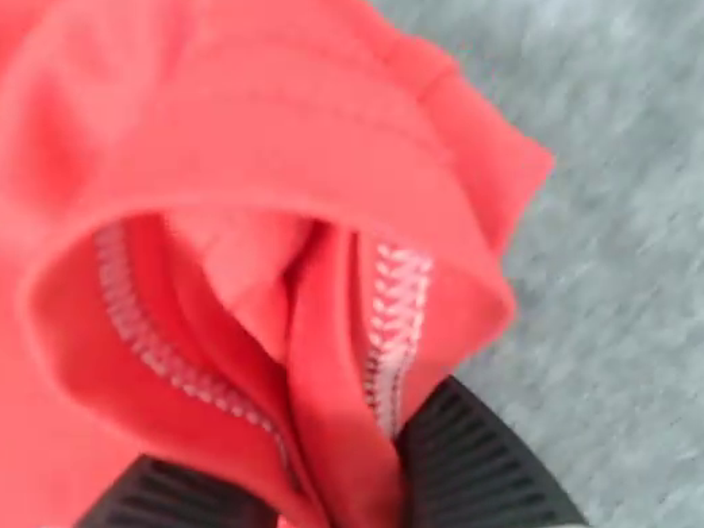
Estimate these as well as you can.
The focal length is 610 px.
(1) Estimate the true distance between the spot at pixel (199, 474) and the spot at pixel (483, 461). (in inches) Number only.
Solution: 1.7
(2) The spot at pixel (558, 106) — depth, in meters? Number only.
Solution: 0.133
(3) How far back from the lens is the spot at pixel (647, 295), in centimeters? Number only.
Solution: 14.8
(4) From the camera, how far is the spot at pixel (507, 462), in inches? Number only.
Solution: 3.6
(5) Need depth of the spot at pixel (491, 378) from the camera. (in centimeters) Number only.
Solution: 14.7
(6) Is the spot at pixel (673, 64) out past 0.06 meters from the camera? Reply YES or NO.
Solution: YES
